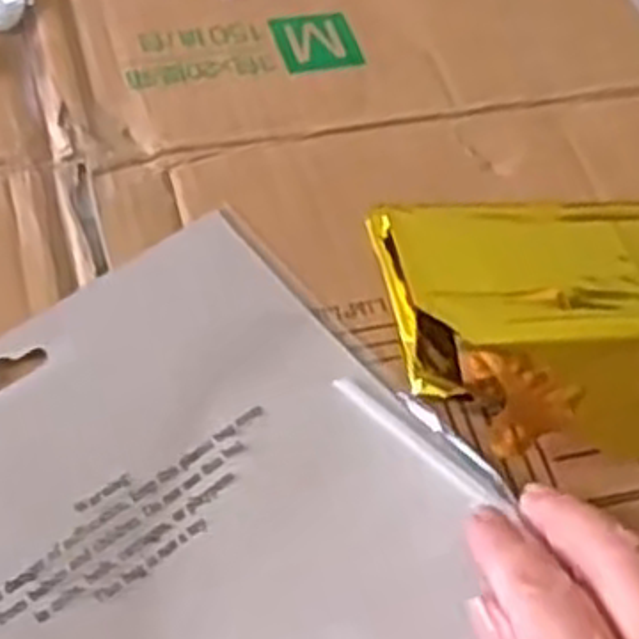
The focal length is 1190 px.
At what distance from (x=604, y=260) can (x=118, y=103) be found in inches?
7.39

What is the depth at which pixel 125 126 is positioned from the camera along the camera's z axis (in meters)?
0.442

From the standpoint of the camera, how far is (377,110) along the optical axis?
466 millimetres

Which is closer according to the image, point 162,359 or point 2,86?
point 162,359

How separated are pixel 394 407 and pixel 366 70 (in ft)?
0.511

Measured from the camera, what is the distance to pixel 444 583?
0.359 meters

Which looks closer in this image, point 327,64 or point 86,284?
point 86,284

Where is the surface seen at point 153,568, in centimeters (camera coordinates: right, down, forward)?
(-4.9, 7.3, 35.5)

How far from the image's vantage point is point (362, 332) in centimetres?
40.8

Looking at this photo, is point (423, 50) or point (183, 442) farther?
point (423, 50)

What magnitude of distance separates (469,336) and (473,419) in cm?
3.6

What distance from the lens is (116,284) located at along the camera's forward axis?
403 mm

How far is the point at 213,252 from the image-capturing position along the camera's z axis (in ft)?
1.362

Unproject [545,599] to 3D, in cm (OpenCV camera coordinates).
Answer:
(5.7, 7.1, 31.8)

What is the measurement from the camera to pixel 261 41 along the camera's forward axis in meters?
0.478

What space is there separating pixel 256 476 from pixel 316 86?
0.565 ft

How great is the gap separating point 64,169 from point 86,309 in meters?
0.062

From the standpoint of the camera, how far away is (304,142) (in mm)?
451

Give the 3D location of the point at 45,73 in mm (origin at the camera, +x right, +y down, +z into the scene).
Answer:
(-108, -97, 453)

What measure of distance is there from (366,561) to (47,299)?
13.5cm

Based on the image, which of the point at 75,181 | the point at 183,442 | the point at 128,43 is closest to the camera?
the point at 183,442

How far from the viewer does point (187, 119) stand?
1.470ft

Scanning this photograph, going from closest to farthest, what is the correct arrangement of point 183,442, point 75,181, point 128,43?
point 183,442
point 75,181
point 128,43
